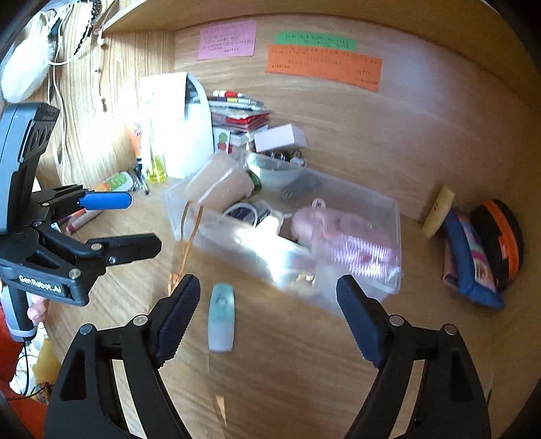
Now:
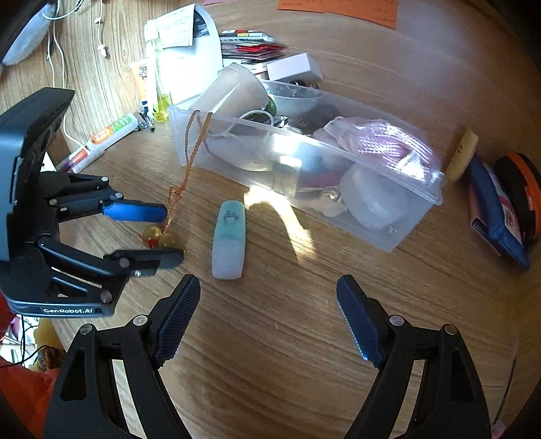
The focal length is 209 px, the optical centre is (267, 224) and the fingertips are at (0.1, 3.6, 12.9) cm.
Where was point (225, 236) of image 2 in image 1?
[218, 317]
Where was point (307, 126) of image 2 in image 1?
[290, 199]
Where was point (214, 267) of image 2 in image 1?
[210, 342]
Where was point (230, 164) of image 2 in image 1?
[220, 248]
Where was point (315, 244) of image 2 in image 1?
[292, 320]
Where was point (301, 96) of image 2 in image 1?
[285, 169]
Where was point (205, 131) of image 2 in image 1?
[198, 225]
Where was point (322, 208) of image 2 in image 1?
[298, 290]
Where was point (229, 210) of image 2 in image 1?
[220, 293]
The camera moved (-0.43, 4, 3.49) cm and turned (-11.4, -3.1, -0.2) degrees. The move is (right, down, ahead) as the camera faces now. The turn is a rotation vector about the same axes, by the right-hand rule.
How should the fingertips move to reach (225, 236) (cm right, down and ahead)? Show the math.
Match in image 1: (218, 317)
Lens distortion: too large to triangulate
Estimated depth ≈ 15.4 cm
Right of the camera = (x − centre x) × depth / focal length = (225 − 267) × 15.4 / 209 = -3.1 cm
Down from the camera = (y − centre y) × depth / focal length = (236 − 224) × 15.4 / 209 = 0.9 cm
Offset = (right, down, depth) − fingertips = (-3.1, 0.9, 15.4) − (0.1, 3.6, 12.9) = (-3.2, -2.7, 2.5) cm
Is that point where the fingertips would close? no
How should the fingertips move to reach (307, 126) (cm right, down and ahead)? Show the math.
Match in image 1: (290, 199)
Lens distortion: too large to triangulate
Estimated depth ≈ 29.2 cm
Right of the camera ≈ 6.0 cm
Down from the camera ≈ -14.9 cm
Offset = (right, down, depth) − fingertips = (6.0, -14.9, 29.2) − (0.1, 3.6, 12.9) = (5.9, -18.5, 16.3) cm
Is that point where the fingertips would close? no
